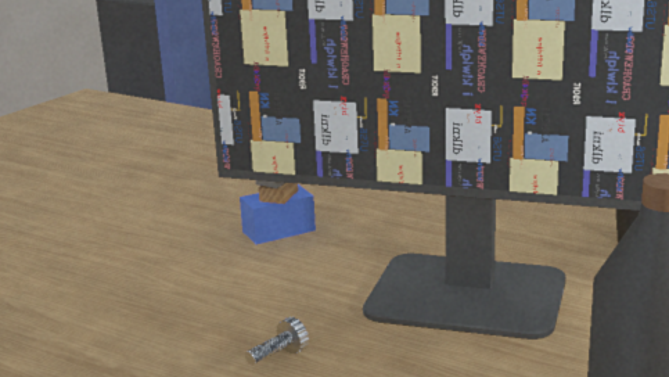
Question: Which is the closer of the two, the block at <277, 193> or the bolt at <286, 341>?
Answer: bolt

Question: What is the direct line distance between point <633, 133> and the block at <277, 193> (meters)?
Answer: 0.49

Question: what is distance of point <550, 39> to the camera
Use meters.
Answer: 1.03

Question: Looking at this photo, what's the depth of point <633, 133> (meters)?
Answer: 1.04

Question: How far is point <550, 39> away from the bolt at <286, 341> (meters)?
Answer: 0.42

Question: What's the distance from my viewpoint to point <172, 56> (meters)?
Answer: 2.20

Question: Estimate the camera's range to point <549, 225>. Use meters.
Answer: 1.35

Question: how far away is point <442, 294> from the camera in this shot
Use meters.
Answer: 1.16

